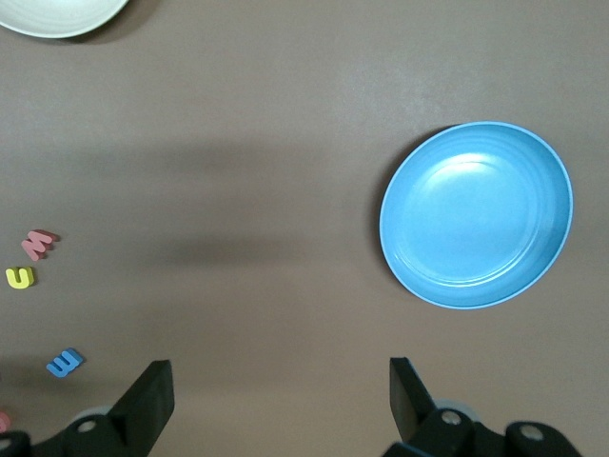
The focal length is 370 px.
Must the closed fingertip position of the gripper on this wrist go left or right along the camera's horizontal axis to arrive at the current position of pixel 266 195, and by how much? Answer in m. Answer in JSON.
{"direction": "left", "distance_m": 0.031}

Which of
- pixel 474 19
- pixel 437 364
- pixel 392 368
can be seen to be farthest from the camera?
pixel 437 364

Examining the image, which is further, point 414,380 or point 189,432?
point 189,432

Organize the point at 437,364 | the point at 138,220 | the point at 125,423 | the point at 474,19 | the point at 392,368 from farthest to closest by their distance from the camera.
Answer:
the point at 437,364, the point at 138,220, the point at 474,19, the point at 392,368, the point at 125,423

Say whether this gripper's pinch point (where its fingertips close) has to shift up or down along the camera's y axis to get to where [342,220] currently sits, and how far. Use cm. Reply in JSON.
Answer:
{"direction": "up", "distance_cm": 7.0}

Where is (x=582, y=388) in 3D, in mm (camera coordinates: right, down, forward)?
(344, 198, 455)

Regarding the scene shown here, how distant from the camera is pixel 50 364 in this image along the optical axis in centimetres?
43.8

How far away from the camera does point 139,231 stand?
0.403 meters

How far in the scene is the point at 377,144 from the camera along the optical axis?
1.246 ft

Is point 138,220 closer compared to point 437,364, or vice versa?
point 138,220

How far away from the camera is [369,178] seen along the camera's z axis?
0.389m

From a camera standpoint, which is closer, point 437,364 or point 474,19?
point 474,19

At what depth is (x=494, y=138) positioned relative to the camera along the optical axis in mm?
368

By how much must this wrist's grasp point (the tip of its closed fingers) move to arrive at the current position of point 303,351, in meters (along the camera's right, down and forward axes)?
(0.007, 0.087, 0.279)

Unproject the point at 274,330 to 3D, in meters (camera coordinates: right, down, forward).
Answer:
(-0.038, 0.119, 0.435)

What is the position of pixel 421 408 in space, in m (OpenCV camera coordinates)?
(0.035, 0.055, 0.113)

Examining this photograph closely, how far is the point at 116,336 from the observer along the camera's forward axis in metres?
0.437

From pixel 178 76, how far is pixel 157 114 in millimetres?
44

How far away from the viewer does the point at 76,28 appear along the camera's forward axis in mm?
339

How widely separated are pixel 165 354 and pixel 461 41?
472 millimetres

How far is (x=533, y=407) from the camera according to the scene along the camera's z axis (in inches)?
18.23

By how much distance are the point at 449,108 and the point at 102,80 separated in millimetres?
349

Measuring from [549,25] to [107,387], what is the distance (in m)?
0.632

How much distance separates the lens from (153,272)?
41.6 cm

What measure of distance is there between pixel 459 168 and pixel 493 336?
0.209 m

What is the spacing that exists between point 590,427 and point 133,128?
655mm

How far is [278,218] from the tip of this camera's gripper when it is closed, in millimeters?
248
